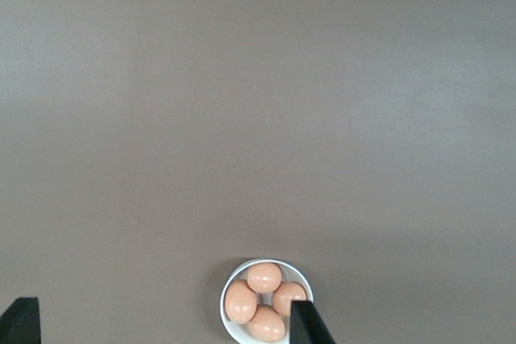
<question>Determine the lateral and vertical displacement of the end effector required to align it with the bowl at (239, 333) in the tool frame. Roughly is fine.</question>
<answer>right by 69 mm / down by 211 mm</answer>
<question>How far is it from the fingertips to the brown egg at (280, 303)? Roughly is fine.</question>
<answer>403 mm</answer>
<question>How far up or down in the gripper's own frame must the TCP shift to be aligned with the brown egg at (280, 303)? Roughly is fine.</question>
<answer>down by 168 mm</answer>
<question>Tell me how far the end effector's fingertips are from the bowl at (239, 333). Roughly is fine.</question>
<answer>418 mm</answer>
